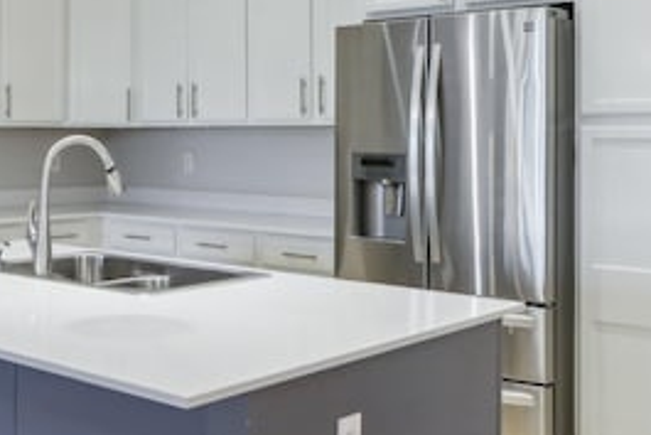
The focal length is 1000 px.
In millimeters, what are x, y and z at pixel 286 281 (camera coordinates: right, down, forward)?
(-115, 175, 2820)

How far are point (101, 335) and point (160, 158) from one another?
141 inches

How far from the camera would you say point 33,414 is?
232 centimetres

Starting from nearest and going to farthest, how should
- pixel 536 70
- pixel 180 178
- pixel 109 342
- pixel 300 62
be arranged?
pixel 109 342, pixel 536 70, pixel 300 62, pixel 180 178

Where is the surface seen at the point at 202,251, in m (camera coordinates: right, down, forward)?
(-0.57, 0.16, 4.62)

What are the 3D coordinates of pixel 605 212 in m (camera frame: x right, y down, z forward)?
(0.93, -0.03, 3.57)

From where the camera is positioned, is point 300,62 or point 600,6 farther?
point 300,62

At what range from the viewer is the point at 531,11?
11.4 ft

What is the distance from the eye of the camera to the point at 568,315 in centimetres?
365

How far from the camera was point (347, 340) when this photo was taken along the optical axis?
208cm

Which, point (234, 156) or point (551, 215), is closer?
point (551, 215)

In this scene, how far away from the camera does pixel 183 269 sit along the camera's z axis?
116 inches

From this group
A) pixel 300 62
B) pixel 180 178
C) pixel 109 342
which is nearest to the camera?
pixel 109 342

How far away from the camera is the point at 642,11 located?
3441mm

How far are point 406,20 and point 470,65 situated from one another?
0.33 metres

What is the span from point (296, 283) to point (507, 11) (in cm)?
135

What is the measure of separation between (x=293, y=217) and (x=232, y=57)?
814 mm

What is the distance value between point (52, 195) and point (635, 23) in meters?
3.24

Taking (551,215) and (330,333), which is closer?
(330,333)

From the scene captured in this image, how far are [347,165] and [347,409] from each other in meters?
1.91

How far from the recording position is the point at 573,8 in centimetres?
357

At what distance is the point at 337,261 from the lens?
156 inches

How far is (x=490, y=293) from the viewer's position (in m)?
3.61
